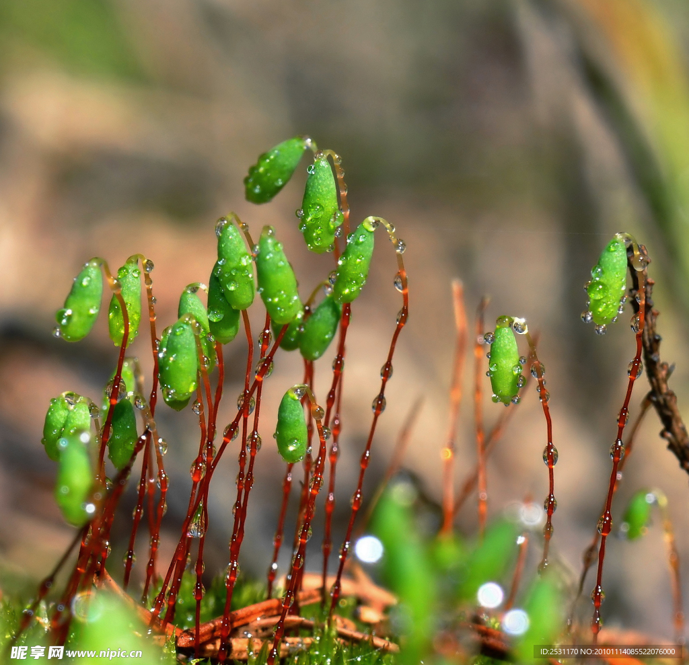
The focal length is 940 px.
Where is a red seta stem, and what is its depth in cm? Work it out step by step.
Position in the image: (372, 431)
Endpoints: (331, 615), (400, 255)
Apparent span = sqrt((400 - 331)^2 + (615 - 255)^2) = 367 px
Physical span ≈ 1.4 cm
Distance = focal length * physical span / apparent span = 940 * 1.4 / 367 = 3.6 cm
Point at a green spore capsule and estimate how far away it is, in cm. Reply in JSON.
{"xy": [276, 280], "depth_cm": 3.1}
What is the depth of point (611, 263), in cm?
3.2
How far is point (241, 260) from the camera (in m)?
0.032
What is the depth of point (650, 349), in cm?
3.6
